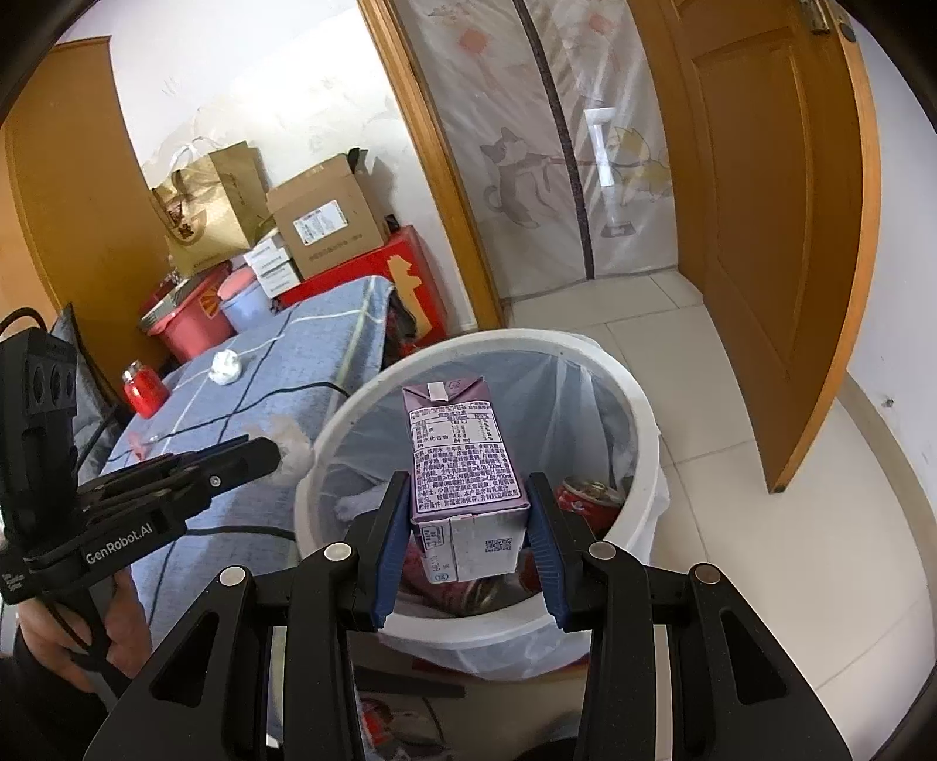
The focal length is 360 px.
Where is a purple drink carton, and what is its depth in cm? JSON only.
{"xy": [469, 508], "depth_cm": 10.4}
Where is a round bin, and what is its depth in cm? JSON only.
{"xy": [245, 305], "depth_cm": 87.1}
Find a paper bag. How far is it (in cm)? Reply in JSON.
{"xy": [209, 204], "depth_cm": 65.2}
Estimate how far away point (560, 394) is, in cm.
28.0
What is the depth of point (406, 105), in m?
0.705
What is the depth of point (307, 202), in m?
0.730
